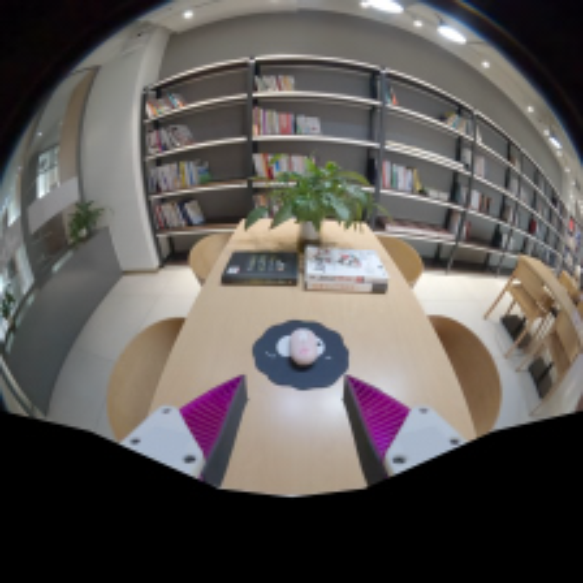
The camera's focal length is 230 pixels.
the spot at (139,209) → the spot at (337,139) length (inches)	78.0
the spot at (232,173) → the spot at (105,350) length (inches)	80.5
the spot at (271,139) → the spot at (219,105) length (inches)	26.4
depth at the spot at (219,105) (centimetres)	147.8
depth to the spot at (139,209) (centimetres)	180.8
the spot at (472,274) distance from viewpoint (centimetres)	234.9
